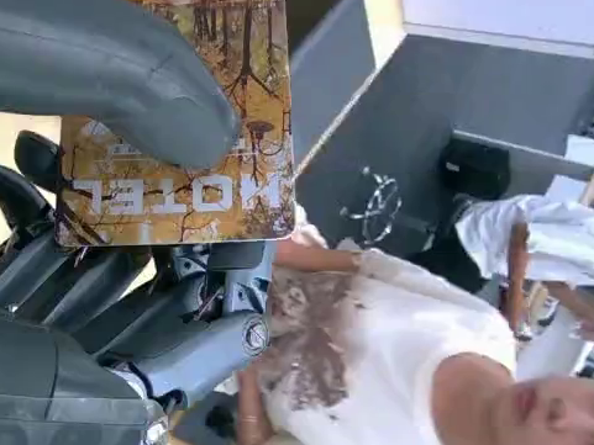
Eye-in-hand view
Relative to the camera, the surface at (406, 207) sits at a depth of 2.93 m.
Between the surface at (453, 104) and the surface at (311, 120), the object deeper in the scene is the surface at (453, 104).
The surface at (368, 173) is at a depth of 2.45 m.
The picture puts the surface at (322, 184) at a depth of 2.17 m.
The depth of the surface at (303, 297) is 0.91 m.
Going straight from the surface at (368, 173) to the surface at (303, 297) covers 1.61 m.
